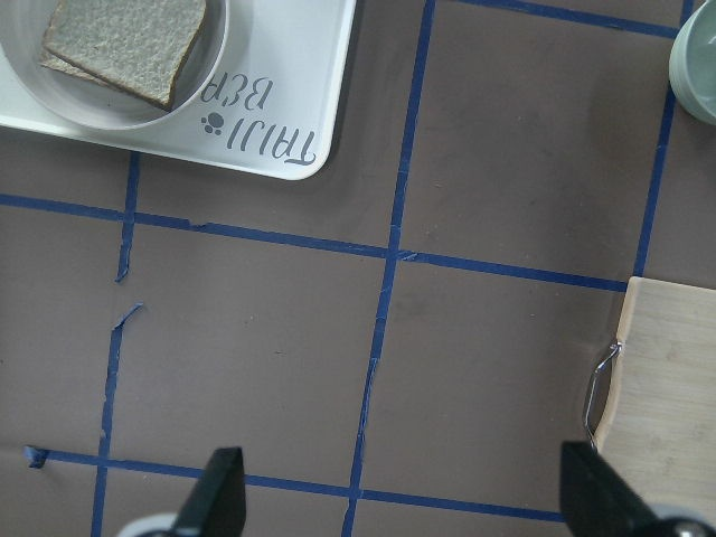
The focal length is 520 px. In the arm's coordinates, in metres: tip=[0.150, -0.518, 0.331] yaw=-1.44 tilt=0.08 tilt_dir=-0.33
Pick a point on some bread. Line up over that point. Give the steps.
Bread: pixel (124, 34)
Spot straight below the gripper: (362, 315)
Offset right in the picture ~ -0.192 m
Offset up in the picture ~ 0.242 m
Picture right, in the arm's axes = (cos(yaw), sin(yaw)) = (cos(-1.44), sin(-1.44)) = (0.130, -0.991)
Picture up, in the arm's axes = (-sin(yaw), cos(yaw)) = (0.991, 0.130)
Move = offset right * picture right + offset up * picture up = -0.192 * (0.130, -0.991) + 0.242 * (0.991, 0.130) = (0.215, 0.222) m
New position = tip + move = (0.150, -0.518) + (0.215, 0.222) = (0.365, -0.296) m
Distance to move = sqrt(0.215**2 + 0.222**2) = 0.309 m
Lined up to begin with (within 0.02 m)? 0.309 >= 0.02, so no
